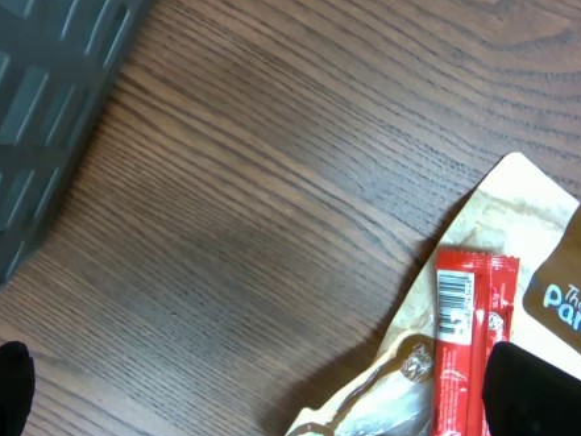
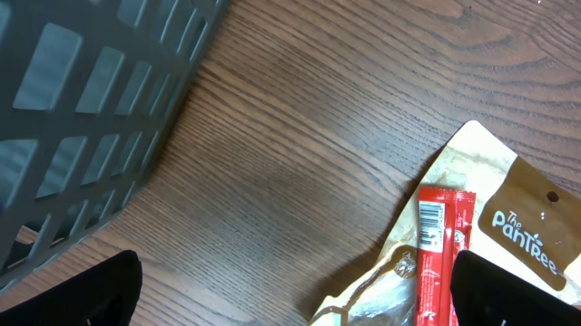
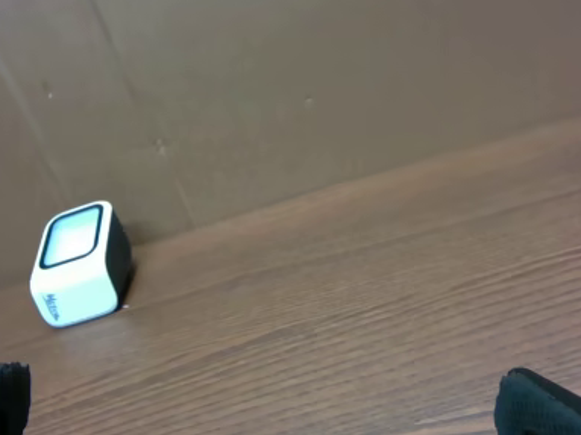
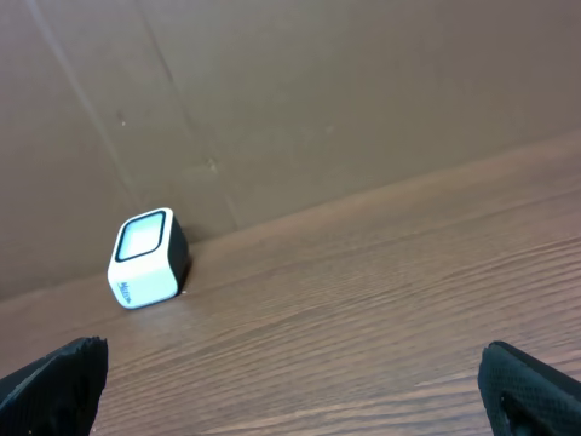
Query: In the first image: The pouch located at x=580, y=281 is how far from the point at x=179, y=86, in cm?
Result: 21.7 centimetres
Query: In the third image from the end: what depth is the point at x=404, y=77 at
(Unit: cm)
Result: 21.4 centimetres
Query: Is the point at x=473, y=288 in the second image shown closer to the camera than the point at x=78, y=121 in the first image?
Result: Yes
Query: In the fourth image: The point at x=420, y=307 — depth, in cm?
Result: 35.8 centimetres
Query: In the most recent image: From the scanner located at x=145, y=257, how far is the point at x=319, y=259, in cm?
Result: 23.1 centimetres
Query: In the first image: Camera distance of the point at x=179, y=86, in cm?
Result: 21.8 centimetres
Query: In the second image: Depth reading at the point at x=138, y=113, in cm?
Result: 16.4 centimetres
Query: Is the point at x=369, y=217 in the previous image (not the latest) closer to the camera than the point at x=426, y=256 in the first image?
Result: No
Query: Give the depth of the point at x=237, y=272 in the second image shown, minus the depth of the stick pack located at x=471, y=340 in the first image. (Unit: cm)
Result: 3.7 centimetres
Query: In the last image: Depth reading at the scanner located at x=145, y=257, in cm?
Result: 51.9 centimetres
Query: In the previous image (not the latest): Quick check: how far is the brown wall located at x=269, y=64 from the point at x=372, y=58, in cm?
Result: 11.8 centimetres
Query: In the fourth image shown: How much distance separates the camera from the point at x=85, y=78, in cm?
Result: 56.4 centimetres
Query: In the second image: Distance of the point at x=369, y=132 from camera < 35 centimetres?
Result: Yes
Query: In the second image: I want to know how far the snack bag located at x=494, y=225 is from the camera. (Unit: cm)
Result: 19.5 centimetres
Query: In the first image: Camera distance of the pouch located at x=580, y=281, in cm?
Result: 21.3 centimetres
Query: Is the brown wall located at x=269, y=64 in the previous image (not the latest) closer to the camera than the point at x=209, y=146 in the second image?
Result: No
